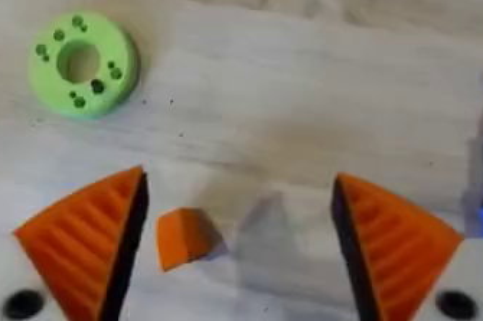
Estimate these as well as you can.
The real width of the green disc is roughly 0.088 m.
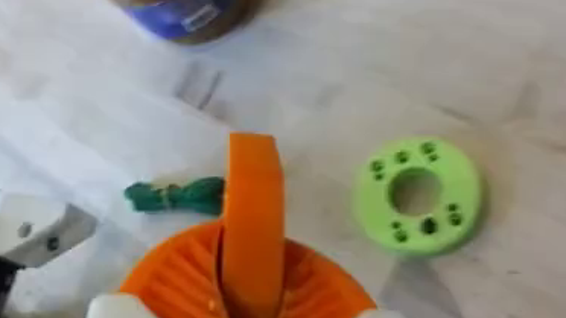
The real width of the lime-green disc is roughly 0.089 m.
